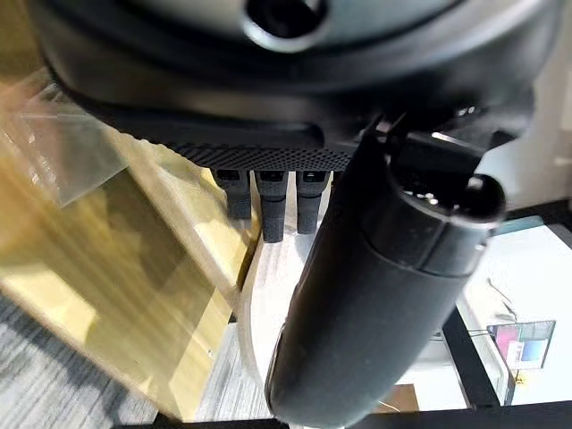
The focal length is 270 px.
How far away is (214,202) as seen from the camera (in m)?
0.17

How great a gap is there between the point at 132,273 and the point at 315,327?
0.31m

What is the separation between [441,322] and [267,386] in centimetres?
6.7

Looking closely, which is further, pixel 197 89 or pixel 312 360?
pixel 312 360

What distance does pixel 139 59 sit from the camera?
43 mm

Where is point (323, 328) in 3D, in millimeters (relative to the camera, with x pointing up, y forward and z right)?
(-24, 64, 6)

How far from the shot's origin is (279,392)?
83mm

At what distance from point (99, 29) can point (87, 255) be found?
11.56 inches

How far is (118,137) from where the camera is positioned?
0.13m

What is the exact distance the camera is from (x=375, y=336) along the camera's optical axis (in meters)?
0.06

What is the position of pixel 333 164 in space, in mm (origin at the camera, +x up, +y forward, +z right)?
(18, 79, 10)

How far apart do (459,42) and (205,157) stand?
0.07m

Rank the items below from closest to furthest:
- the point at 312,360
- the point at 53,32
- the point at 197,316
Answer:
the point at 53,32
the point at 312,360
the point at 197,316

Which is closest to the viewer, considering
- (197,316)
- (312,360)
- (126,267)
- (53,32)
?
(53,32)

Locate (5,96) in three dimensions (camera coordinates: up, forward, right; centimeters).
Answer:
(9.7, 20.3, -22.4)

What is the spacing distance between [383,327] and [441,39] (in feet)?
0.17

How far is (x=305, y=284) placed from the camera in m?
0.07

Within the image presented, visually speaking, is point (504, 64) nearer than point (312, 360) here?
Yes

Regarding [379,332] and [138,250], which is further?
[138,250]

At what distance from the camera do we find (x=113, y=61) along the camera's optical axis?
0.04 m

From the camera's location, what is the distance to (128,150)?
0.430ft

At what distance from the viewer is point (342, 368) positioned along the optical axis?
6.8 centimetres

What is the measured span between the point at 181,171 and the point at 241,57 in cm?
11.9
